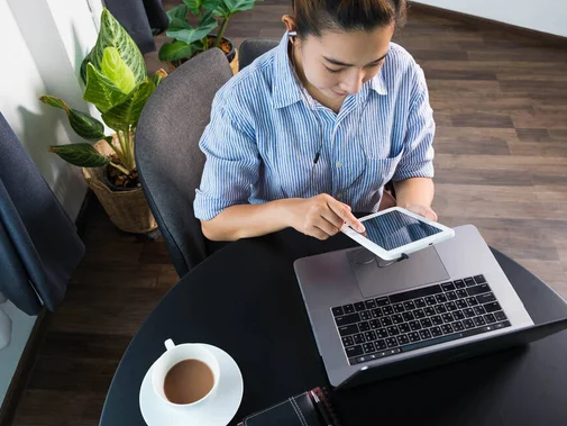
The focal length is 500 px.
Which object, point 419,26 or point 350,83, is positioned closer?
point 350,83

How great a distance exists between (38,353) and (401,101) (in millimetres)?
1428

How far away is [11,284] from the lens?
132 cm

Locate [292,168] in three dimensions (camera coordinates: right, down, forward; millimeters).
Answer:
(20, -98, 1090)

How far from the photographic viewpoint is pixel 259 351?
85 centimetres

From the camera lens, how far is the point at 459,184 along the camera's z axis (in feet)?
7.27

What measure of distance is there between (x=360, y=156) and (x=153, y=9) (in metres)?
1.63

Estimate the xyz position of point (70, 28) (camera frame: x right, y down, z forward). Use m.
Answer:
(-0.74, -0.64, 1.73)

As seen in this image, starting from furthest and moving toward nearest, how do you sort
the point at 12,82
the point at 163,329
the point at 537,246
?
the point at 537,246
the point at 12,82
the point at 163,329

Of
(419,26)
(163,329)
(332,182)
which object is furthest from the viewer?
(419,26)

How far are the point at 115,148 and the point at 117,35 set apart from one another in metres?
0.38

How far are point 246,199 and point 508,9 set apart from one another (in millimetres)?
2629

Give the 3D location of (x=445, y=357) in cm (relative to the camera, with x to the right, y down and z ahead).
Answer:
(25, 22, 76)

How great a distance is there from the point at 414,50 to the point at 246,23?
1062 mm

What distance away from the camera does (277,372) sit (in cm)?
83

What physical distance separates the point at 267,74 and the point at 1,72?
3.17 feet

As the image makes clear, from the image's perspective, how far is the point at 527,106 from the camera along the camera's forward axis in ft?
8.46

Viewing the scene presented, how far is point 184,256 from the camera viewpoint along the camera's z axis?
44.8 inches

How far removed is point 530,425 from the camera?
2.50 ft

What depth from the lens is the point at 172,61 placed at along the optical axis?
2149 millimetres

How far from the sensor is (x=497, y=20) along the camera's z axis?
3.07 m

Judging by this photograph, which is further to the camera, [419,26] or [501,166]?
[419,26]
